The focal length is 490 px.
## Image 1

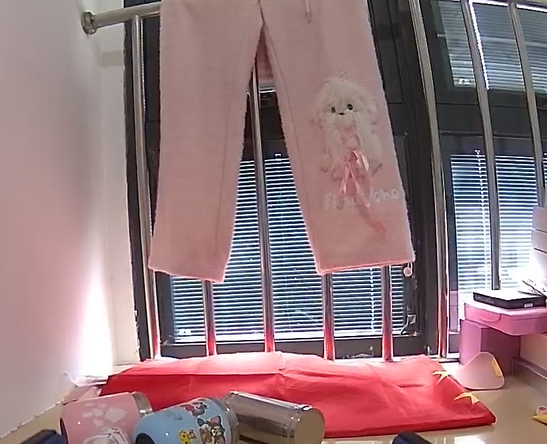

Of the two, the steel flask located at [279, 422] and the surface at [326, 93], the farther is the surface at [326, 93].
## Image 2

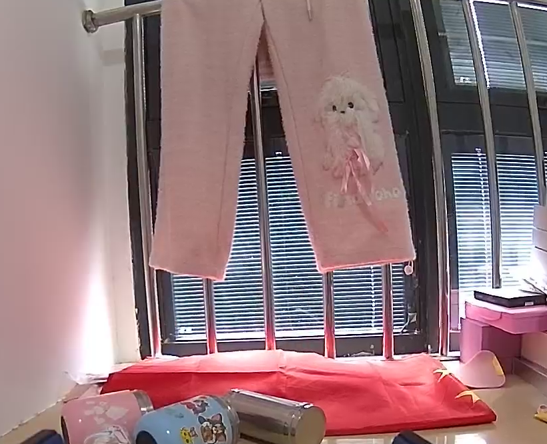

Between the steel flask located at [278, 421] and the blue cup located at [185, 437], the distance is 13cm.
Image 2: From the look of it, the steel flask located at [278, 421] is 58cm from the camera.
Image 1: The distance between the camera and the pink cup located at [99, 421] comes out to 55cm.
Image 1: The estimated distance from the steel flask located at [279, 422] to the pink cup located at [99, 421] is 23cm.
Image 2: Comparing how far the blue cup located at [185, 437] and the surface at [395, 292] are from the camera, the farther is the surface at [395, 292].
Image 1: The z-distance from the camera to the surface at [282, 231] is 110cm.
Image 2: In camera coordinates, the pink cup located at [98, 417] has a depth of 56cm.
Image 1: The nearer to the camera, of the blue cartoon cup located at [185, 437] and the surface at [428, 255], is the blue cartoon cup located at [185, 437].
